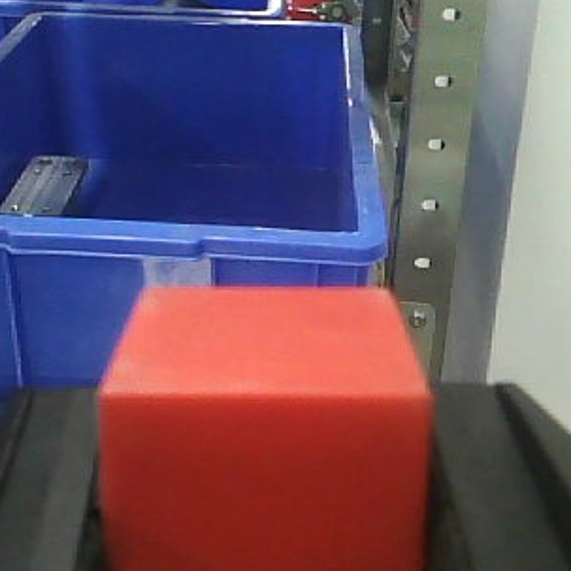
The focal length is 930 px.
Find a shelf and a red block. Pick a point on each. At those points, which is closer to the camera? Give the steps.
Shelf: pixel (460, 59), depth ~ 68.1 cm
Red block: pixel (266, 456), depth ~ 8.6 cm
Compare the depths: 8.6 < 68.1
Closer: red block
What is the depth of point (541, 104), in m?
0.772
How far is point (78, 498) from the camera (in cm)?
8.6
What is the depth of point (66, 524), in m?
0.083
